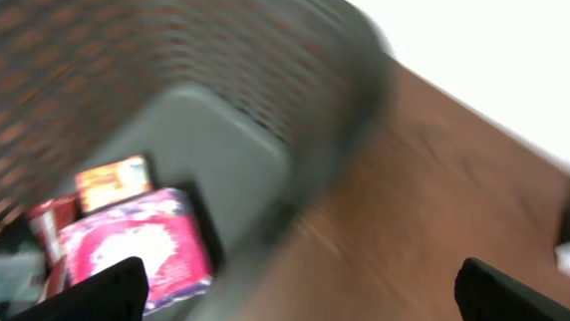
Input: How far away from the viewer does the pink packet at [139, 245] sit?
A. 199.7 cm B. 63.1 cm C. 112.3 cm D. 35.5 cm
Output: D
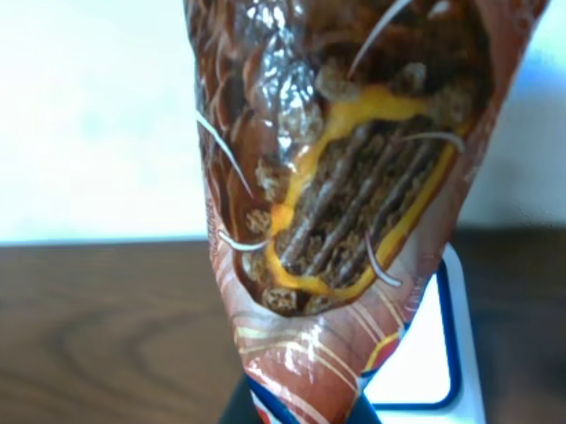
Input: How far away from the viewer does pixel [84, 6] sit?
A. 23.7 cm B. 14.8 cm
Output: A
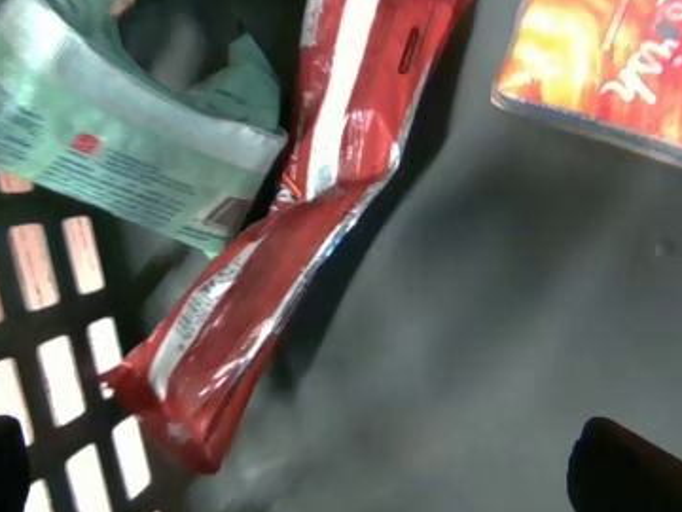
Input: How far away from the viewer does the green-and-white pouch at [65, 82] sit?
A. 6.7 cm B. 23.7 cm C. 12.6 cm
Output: C
